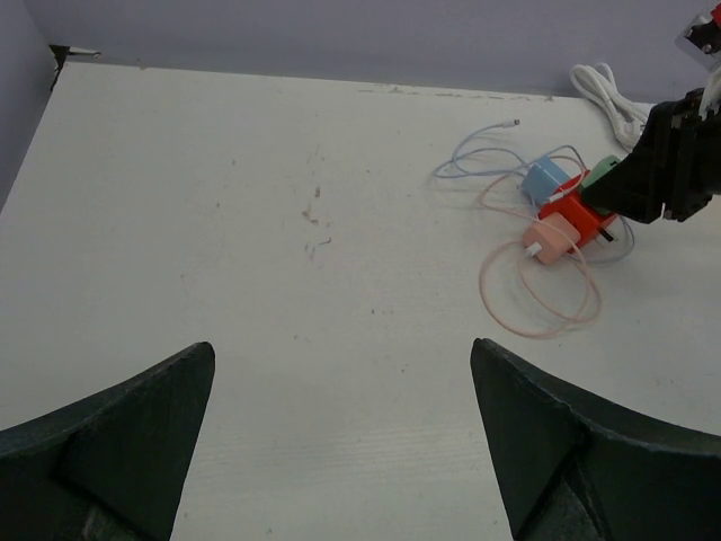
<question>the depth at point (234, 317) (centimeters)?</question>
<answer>About 40.0 centimeters.</answer>
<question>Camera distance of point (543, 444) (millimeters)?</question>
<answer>About 92 millimeters.</answer>
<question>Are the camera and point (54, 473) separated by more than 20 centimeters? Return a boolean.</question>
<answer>False</answer>
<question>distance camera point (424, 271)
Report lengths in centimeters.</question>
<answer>About 45.5 centimeters.</answer>
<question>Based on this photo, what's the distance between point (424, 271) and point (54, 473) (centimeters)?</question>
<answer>About 40.1 centimeters.</answer>
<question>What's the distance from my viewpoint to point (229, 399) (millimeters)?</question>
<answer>About 363 millimeters.</answer>
